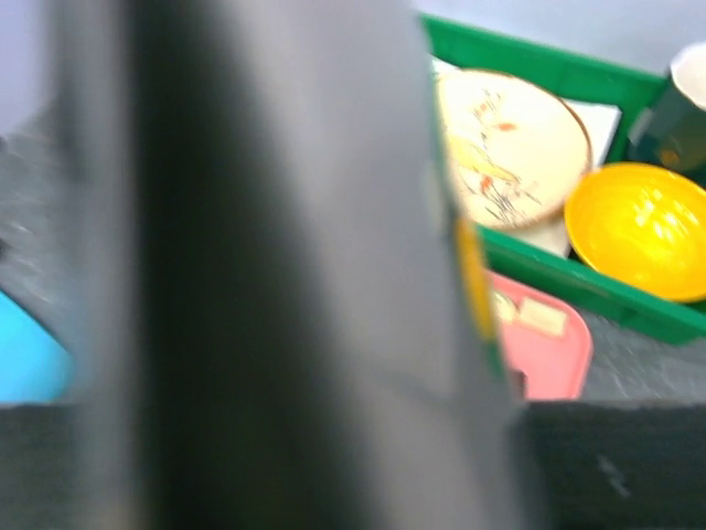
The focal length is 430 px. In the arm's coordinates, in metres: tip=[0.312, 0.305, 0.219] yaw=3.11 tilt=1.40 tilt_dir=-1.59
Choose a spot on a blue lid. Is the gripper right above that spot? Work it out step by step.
Blue lid: at (35, 363)
Going straight down, the gripper lands at: (364, 427)
Offset right in the image ≈ -0.282 m
Offset up in the image ≈ 0.057 m
Image right, in the arm's axes = (cos(yaw), sin(yaw)) = (cos(3.11), sin(3.11)) = (-1.000, 0.032)
Image up, in the arm's axes = (-sin(yaw), cos(yaw)) = (-0.032, -1.000)
Move = offset right · image right + offset up · image up = -0.282 · (-1.000, 0.032) + 0.057 · (-0.032, -1.000) = (0.280, -0.066) m
New position = tip + move = (0.312, 0.305) + (0.280, -0.066) = (0.592, 0.239) m
Length of the move = √(0.280² + (-0.066)²) = 0.288 m
Lined up (within 0.02 m)? 0.288 ≥ 0.02, so no
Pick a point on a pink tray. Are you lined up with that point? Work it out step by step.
Pink tray: at (555, 363)
Going straight down, the gripper lands at: (364, 427)
Offset right in the image ≈ 0.152 m
Offset up in the image ≈ 0.047 m
Image right, in the arm's axes = (cos(yaw), sin(yaw)) = (cos(3.11), sin(3.11)) = (-1.000, 0.032)
Image up, in the arm's axes = (-sin(yaw), cos(yaw)) = (-0.032, -1.000)
Move = offset right · image right + offset up · image up = 0.152 · (-1.000, 0.032) + 0.047 · (-0.032, -1.000) = (-0.154, -0.042) m
New position = tip + move = (0.312, 0.305) + (-0.154, -0.042) = (0.158, 0.263) m
Length of the move = √((-0.154)² + (-0.042)²) = 0.160 m
Lined up (within 0.02 m)? 0.160 ≥ 0.02, so no
